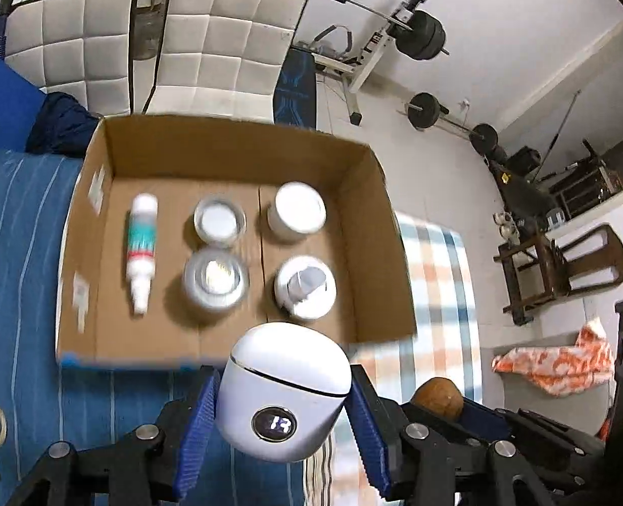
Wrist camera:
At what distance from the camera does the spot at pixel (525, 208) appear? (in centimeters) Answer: Roughly 237.6 centimeters.
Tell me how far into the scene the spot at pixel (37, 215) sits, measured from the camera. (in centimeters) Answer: Approximately 29.7 centimeters.
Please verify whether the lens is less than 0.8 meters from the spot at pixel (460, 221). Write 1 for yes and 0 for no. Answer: 0
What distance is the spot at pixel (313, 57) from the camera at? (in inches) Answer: It's 62.2 inches away.
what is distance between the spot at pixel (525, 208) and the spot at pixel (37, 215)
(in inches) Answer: Roughly 124.8 inches in a straight line.
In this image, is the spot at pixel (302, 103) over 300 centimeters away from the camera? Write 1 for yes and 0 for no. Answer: 0
